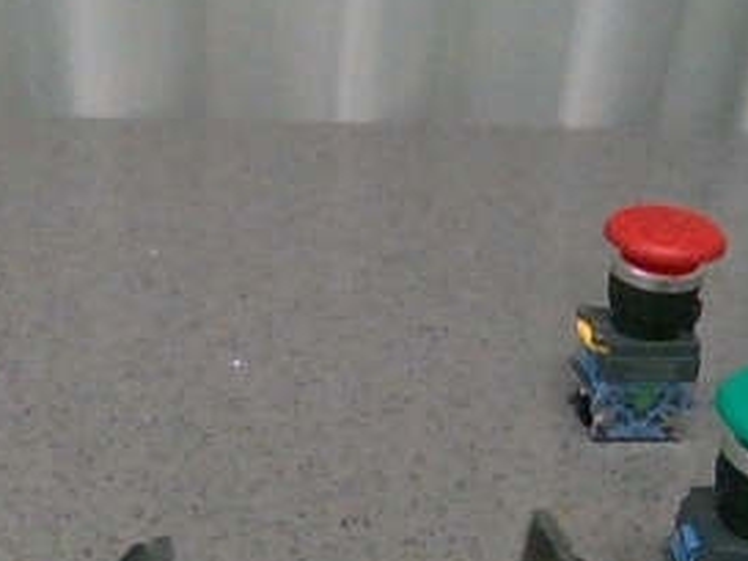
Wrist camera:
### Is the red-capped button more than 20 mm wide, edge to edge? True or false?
True

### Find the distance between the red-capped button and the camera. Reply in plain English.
About 349 mm.

